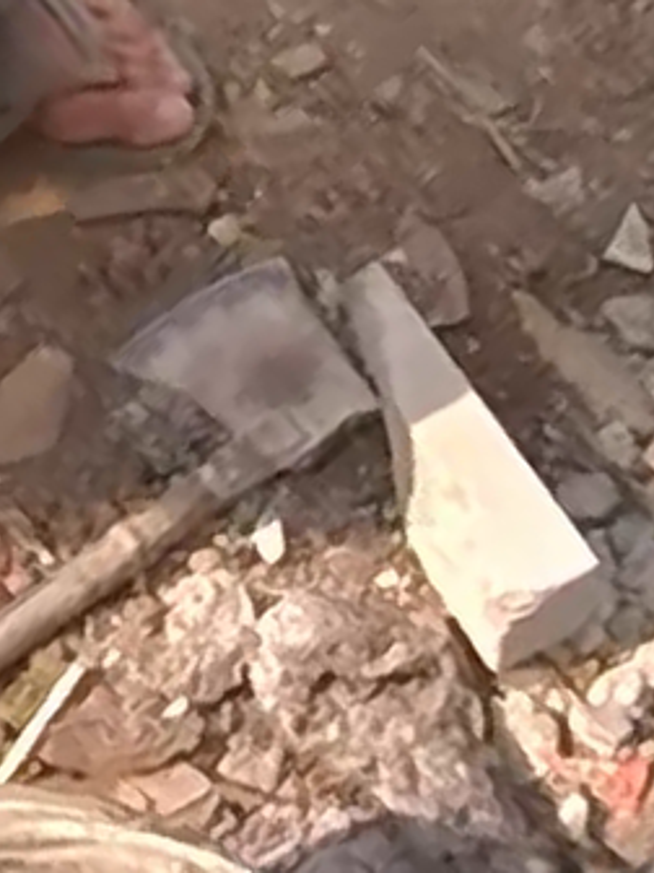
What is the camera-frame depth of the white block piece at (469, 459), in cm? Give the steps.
Edge pixels: (345, 280), (583, 628)
Physical size across the view ≈ 21.3 cm
Size in the image = √((583 - 345)² + (628 - 280)²) = 422 px
Focal length ≈ 1630 px
Depth = focal length · physical size / size in the image = 1630 · 21.3 / 422 = 82.3 cm
